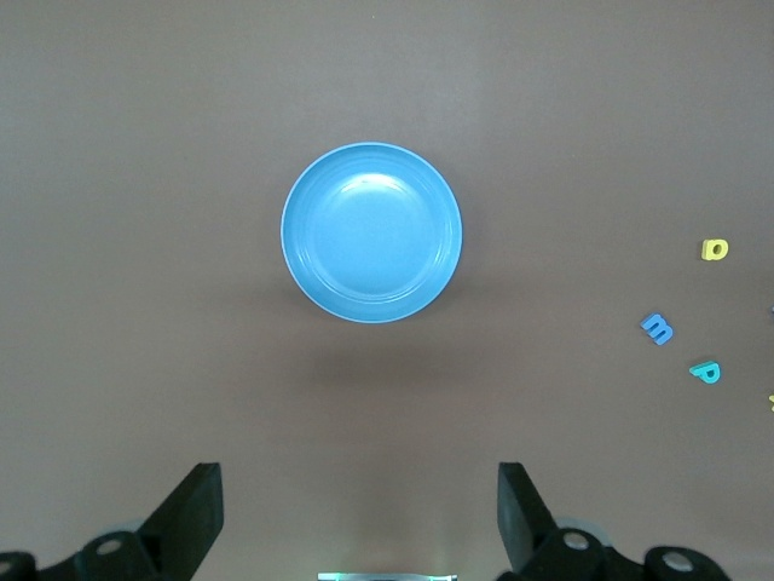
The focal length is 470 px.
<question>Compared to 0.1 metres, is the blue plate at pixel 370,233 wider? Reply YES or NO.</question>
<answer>YES.</answer>
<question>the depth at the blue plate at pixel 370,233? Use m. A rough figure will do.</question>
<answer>0.53 metres.</answer>
